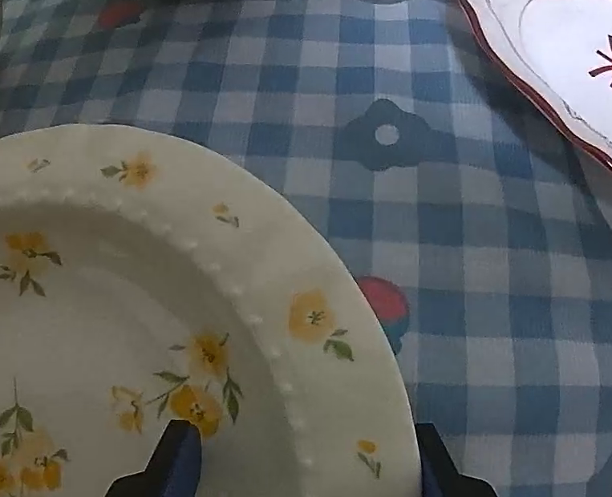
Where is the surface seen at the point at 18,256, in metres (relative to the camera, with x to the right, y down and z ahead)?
(-0.087, 0.000, 0.133)

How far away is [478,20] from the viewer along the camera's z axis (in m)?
0.15

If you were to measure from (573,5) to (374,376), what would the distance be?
0.668ft

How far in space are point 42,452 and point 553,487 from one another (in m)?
0.15

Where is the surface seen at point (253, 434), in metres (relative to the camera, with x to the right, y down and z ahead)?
(-0.012, 0.043, 0.109)

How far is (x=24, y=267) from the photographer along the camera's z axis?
0.441 ft

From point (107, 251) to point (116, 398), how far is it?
41 millimetres

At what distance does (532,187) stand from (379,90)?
0.07 metres

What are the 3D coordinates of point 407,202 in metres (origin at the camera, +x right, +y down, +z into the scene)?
(0.033, -0.015, 0.156)

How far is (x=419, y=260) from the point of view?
14.8cm

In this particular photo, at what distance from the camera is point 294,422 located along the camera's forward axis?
3.96 inches

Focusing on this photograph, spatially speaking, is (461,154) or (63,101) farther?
(63,101)

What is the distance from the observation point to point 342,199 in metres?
0.16

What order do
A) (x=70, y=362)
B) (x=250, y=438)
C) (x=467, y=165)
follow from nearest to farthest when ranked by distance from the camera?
(x=250, y=438)
(x=70, y=362)
(x=467, y=165)

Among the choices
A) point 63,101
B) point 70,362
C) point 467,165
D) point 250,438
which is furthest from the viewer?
point 63,101

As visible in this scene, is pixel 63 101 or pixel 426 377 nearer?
pixel 426 377

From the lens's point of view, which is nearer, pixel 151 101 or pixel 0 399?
pixel 0 399

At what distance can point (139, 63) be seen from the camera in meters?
0.19

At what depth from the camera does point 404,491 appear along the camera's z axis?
92mm

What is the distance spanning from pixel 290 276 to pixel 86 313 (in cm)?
6.5

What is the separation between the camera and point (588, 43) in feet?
0.59

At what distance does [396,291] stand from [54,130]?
0.378ft

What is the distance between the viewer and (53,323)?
0.13 m
